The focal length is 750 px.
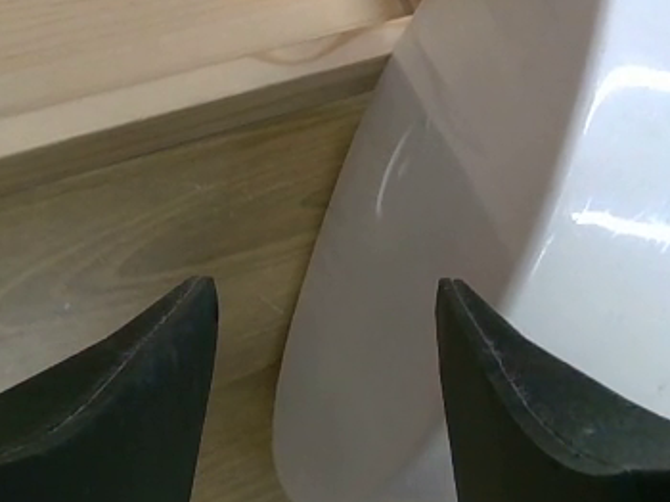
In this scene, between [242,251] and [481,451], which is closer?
[481,451]

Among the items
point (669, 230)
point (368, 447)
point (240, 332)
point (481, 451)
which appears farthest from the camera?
point (240, 332)

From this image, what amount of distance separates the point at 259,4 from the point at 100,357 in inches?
12.62

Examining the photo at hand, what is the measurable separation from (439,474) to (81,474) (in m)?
0.129

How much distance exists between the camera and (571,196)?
0.147 metres

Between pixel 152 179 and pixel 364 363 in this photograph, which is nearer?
pixel 364 363

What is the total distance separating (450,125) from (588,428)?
15.5 cm

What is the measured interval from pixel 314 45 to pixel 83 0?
119 millimetres

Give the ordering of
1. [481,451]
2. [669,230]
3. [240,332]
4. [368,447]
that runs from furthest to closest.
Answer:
[240,332] > [368,447] > [669,230] > [481,451]

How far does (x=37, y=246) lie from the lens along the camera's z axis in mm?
343

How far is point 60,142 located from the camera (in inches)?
12.08

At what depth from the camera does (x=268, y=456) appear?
1.173 feet

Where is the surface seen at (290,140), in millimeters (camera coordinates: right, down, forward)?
(-23, -57, 388)

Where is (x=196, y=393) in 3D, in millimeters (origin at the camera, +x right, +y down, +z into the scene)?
(-24, 24, 131)

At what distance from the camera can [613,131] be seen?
0.479 ft

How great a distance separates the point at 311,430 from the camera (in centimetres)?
27.6

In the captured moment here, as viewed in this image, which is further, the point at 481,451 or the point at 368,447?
the point at 368,447

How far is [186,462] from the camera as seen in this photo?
12.6 cm

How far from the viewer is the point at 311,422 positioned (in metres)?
0.278

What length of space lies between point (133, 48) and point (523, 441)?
337mm

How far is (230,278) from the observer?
36.6cm

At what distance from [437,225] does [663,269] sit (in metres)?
0.073

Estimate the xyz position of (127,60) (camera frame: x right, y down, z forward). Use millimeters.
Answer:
(-102, -94, 365)
